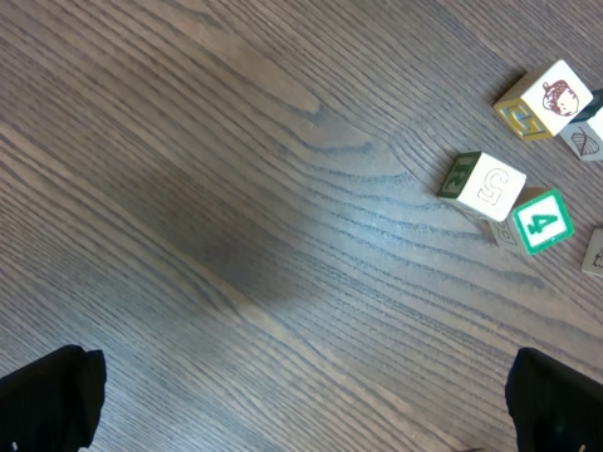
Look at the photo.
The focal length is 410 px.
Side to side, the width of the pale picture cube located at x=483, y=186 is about 4 cm.
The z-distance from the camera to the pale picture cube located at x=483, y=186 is 23 cm.
